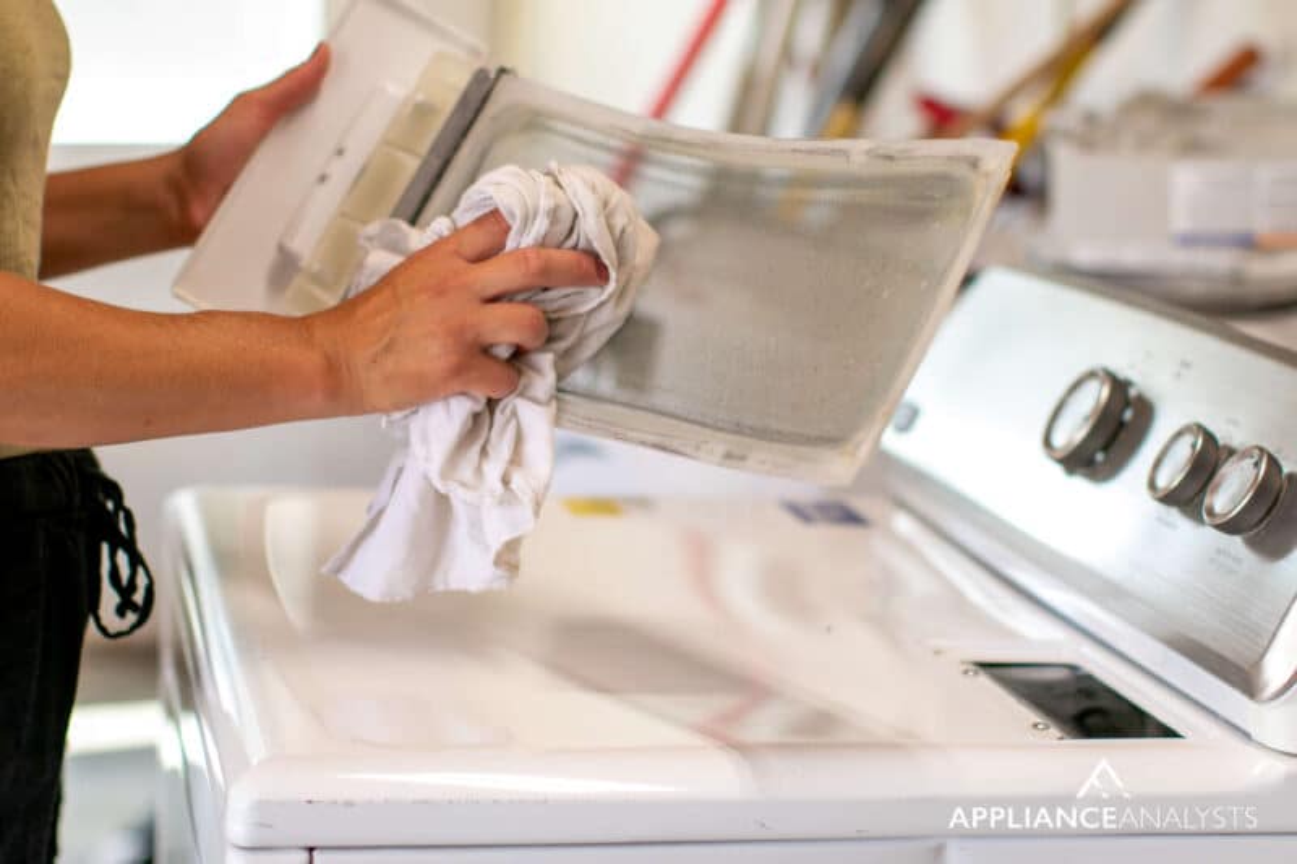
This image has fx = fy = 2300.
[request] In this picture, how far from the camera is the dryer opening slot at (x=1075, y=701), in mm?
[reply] 1365 millimeters
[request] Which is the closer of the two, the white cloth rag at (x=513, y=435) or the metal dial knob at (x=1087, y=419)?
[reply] The white cloth rag
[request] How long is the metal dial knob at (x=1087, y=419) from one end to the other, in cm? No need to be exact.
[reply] 7 centimeters
